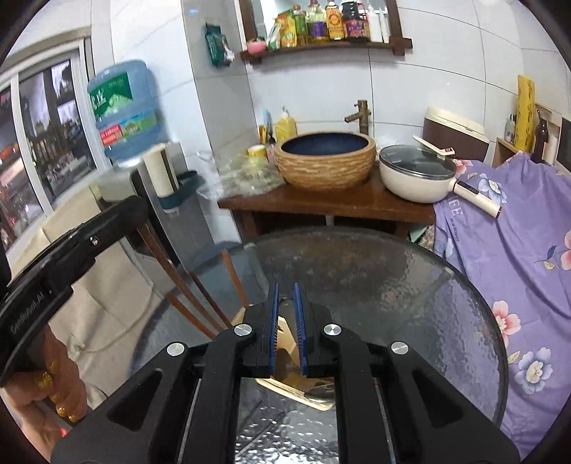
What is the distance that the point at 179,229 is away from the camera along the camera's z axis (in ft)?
2.835

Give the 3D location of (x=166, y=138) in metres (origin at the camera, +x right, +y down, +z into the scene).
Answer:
(-0.502, -0.392, 0.781)

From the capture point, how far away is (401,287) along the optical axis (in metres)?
0.409

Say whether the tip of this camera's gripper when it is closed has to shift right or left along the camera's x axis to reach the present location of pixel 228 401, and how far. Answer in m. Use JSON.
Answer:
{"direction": "left", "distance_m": 0.017}

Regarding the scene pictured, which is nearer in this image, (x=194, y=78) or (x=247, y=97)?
(x=194, y=78)

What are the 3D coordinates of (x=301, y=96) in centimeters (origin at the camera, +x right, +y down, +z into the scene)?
(7.7, -63.4, 90.0)

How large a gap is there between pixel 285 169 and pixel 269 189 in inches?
4.42

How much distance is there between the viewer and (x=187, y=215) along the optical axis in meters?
0.906

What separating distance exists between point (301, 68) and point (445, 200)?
2.701 ft

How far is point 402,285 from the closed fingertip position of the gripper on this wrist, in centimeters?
38.6

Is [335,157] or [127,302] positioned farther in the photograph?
[127,302]

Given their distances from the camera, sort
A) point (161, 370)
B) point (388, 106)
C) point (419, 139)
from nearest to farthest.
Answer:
1. point (161, 370)
2. point (419, 139)
3. point (388, 106)

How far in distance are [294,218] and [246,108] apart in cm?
60.2

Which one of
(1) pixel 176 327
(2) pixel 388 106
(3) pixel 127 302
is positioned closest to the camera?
(1) pixel 176 327

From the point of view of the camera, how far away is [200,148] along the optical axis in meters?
0.777

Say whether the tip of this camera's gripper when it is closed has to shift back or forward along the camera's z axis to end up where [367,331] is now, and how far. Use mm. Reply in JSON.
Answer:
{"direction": "forward", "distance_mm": 221}

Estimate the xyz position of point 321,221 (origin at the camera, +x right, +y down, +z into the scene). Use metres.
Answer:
(0.175, -0.045, 1.047)

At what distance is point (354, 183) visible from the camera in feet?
2.346

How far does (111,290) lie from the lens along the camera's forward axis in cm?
80.2

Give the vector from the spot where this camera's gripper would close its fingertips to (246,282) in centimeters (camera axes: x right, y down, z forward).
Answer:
(-8.8, 8.2, 36.3)

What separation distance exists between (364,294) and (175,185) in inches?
26.85

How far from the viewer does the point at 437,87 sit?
2.105ft

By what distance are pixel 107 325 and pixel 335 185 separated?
1222 mm

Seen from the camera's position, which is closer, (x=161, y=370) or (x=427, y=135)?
(x=161, y=370)

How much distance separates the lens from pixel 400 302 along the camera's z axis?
0.382 meters

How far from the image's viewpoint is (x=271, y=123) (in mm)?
1015

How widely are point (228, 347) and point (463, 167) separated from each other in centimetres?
85.9
